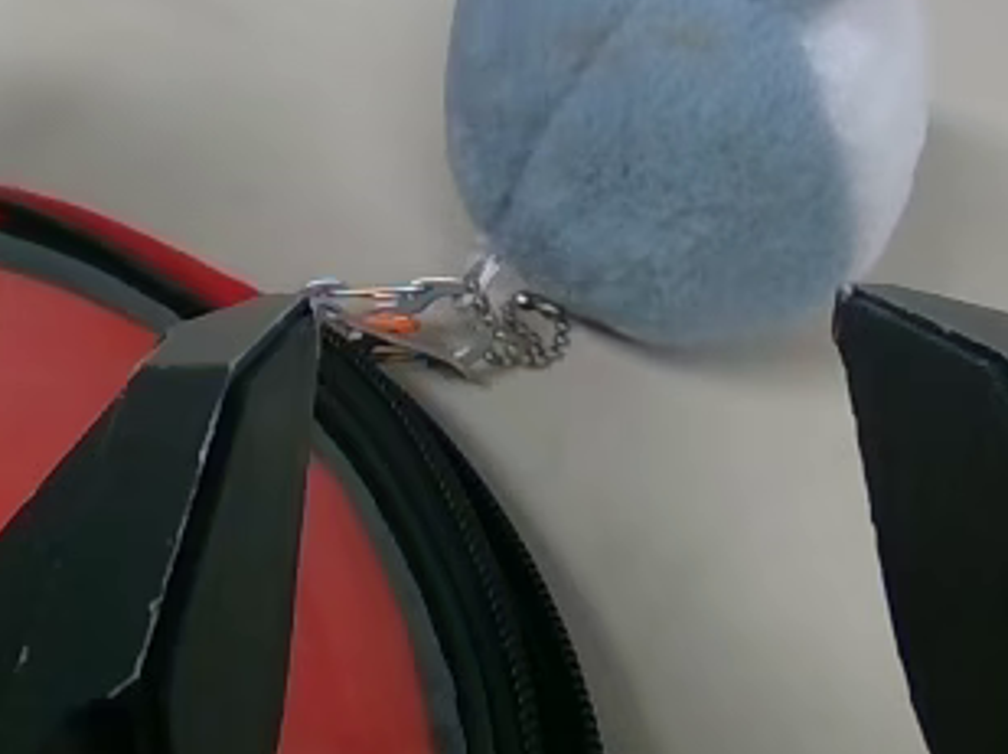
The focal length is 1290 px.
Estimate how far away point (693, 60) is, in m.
0.166
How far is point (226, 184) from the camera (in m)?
0.232
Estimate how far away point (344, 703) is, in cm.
14.7
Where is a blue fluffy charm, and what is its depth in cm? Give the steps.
Position in the image: (689, 40)
Endpoints: (451, 39), (921, 39)
Span in pixels = 921 - 451 = 470 px
Actual span ~ 6.4 cm
Distance from the camera = focal length * actual span / span in pixels = 1290 * 6.4 / 470 = 17.6 cm
